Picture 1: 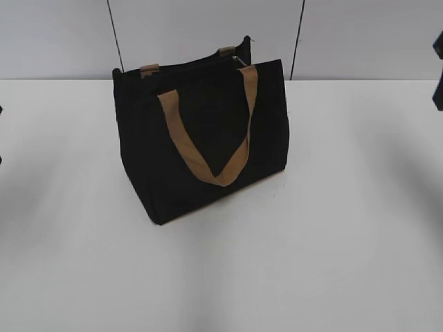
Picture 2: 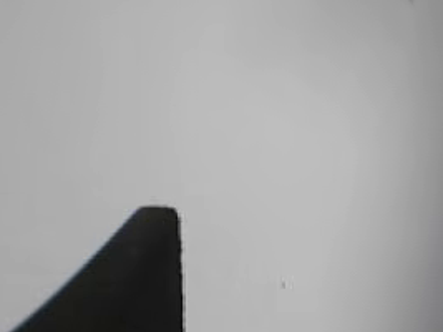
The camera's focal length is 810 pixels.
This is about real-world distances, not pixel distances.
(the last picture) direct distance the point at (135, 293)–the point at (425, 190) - 24 cm.
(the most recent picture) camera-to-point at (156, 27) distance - 31 cm.
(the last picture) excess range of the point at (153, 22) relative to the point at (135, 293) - 22 cm.
